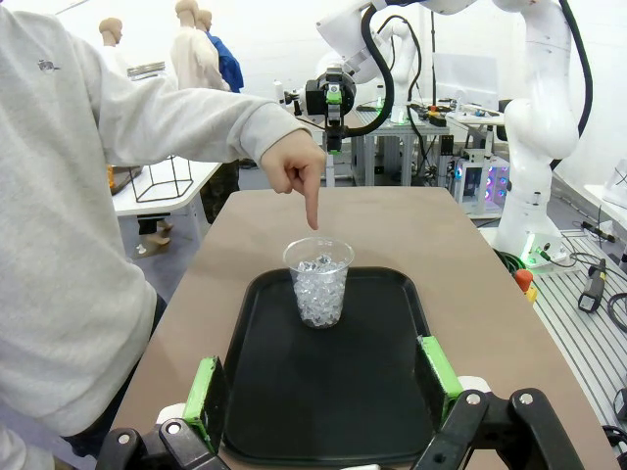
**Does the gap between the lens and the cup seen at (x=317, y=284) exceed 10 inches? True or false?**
True.

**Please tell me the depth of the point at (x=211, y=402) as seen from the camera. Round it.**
5 inches.

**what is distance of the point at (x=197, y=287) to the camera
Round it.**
23 inches.

